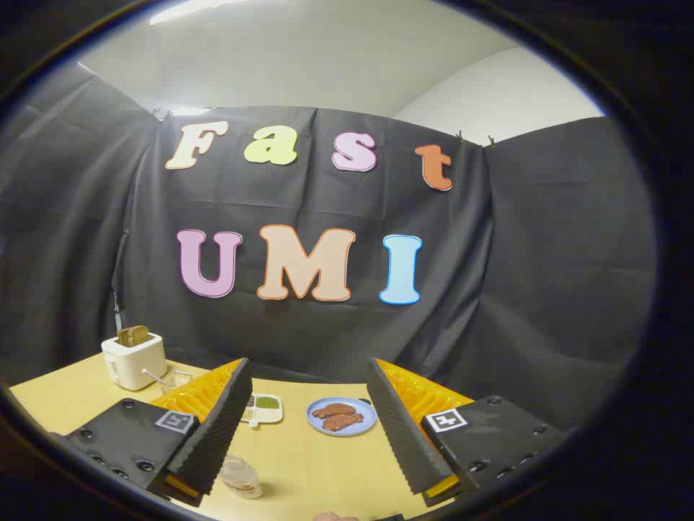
Find the distance between the matching square tag at pixel (446, 420) and the camera.
0.061 meters.

How far is the spot at pixel (355, 370) from me, looking through this camera?
0.833 meters.

Compute the depth of the spot at pixel (283, 119) in camera coordinates.
0.895 meters.

Please report the distance between the lens and the spot at pixel (437, 229).
0.912 meters.

